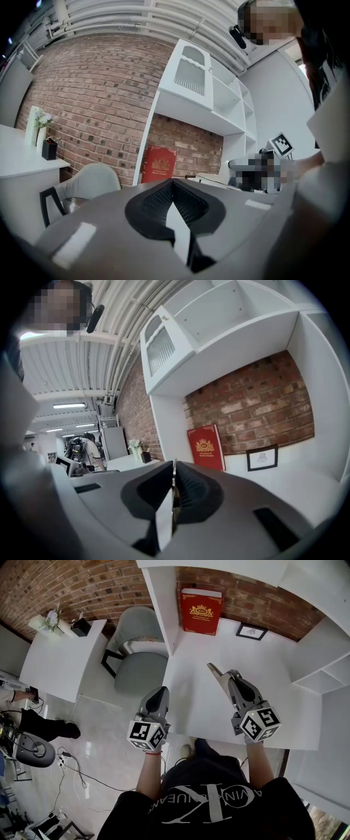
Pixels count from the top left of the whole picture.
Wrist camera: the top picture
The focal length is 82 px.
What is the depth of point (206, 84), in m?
0.426
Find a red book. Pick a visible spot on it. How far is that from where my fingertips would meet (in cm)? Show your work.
Where the fingertips would meet: at (179, 176), depth ~ 11.0 cm
Red book: at (159, 164), depth ~ 47.5 cm
Forward = object depth - fingertip depth = 47.5 - 11.0 = 36.5 cm
Right of the fingertips ~ -9.3 cm
Down from the fingertips ~ 9.4 cm
Total distance = sqrt(forward**2 + right**2 + down**2) = sqrt(36.5**2 + (-9.3)**2 + 9.4**2) = 38.8 cm
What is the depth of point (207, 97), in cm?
40.7
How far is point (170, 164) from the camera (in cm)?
49.6
